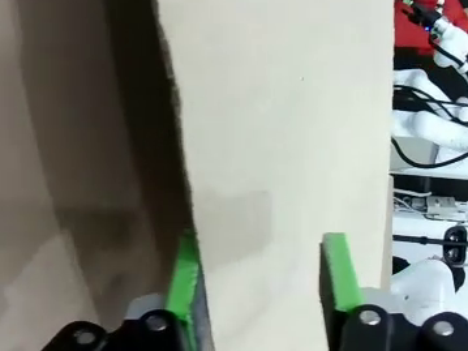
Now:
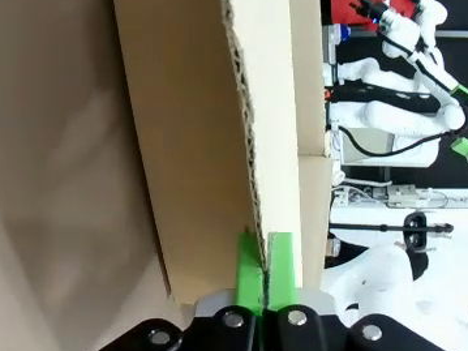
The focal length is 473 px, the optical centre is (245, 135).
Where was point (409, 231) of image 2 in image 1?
[449, 245]
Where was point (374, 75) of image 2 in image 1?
[423, 84]
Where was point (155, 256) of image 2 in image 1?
hidden
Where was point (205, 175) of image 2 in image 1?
hidden
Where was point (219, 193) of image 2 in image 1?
hidden
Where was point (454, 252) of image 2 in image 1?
out of view
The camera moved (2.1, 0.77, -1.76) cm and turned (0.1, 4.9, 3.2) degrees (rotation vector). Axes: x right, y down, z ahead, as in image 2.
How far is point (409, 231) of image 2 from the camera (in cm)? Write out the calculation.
Match in image 1: (449, 245)
Lens distortion: too large to triangulate
Estimated depth ≈ 192.8 cm
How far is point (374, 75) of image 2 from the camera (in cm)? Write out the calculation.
Match in image 1: (423, 84)
Lens distortion: too large to triangulate
Estimated depth ≈ 271.3 cm
